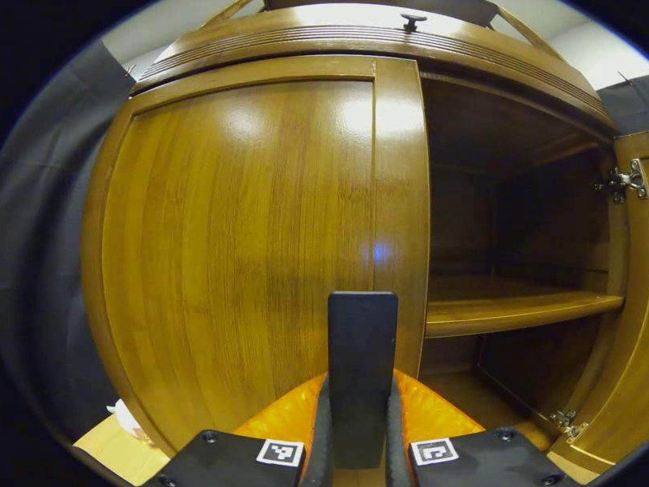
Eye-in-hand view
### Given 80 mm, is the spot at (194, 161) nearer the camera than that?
No

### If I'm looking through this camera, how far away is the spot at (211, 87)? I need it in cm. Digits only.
14

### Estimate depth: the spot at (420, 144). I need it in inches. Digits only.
5

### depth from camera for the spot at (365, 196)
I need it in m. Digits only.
0.14

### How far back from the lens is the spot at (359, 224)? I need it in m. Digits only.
0.14

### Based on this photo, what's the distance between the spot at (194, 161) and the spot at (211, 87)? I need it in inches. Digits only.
3

